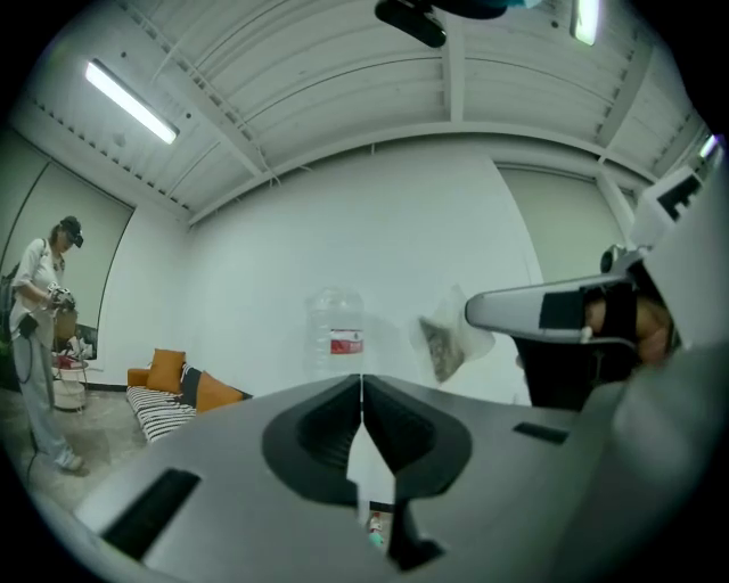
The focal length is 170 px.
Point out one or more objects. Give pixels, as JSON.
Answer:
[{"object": "small clear packet", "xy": [442, 343]}, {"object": "person", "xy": [40, 331]}]

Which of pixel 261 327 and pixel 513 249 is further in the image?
pixel 261 327

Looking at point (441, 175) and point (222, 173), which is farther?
point (222, 173)

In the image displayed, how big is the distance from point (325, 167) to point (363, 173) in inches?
18.79

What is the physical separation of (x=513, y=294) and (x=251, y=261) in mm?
1719

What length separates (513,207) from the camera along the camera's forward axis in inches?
33.75

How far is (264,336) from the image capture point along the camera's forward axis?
111.3 cm

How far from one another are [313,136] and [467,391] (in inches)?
88.76

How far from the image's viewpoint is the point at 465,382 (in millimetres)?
683

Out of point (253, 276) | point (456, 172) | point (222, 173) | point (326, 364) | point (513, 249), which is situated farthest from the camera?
point (222, 173)

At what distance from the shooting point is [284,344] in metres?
1.050

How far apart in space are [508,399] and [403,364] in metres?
0.555

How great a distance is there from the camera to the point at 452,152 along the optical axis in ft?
3.619

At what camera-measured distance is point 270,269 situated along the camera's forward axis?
126.7 centimetres

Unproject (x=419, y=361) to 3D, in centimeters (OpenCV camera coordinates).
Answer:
(27.8, 34.9, 80.0)

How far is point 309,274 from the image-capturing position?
3.727 ft

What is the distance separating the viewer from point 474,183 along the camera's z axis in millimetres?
975

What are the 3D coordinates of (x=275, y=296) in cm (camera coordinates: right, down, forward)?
(-65.1, 3.6, 117.6)
